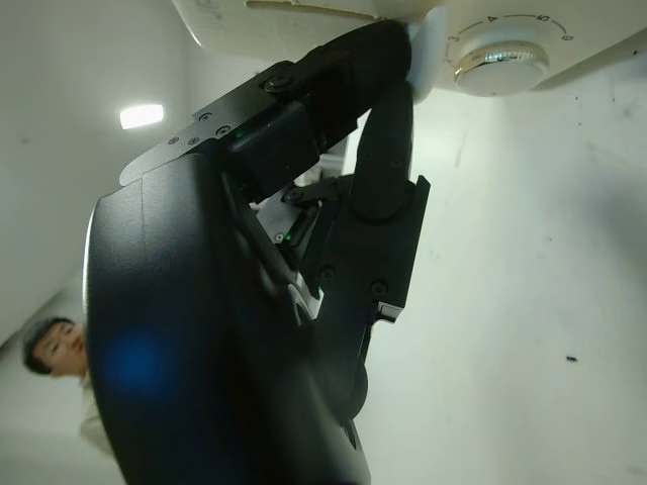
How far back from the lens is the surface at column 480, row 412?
around 9.5 centimeters

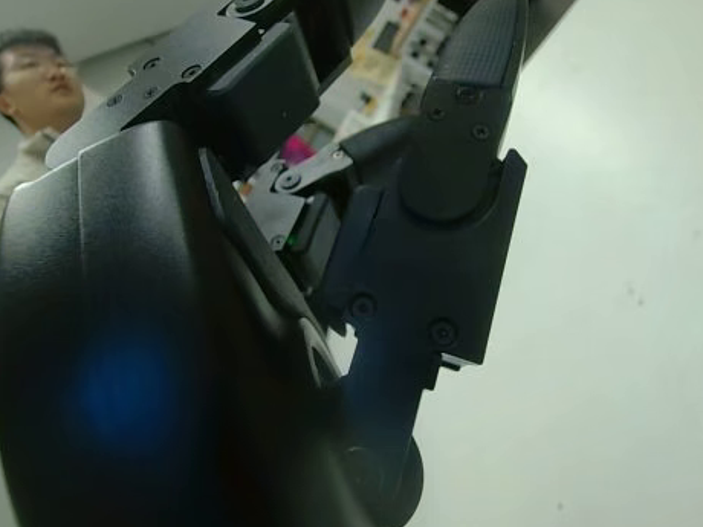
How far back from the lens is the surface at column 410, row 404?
around 7.6 centimeters

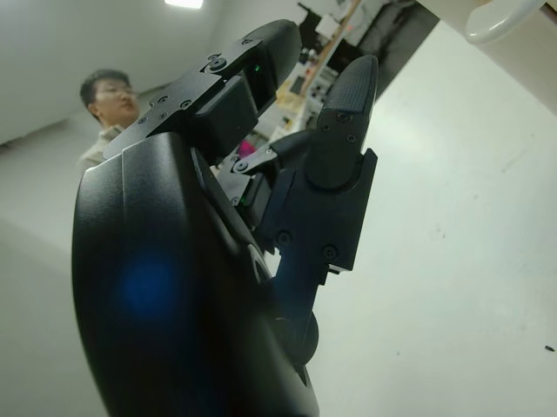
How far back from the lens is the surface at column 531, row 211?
around 14.6 centimeters

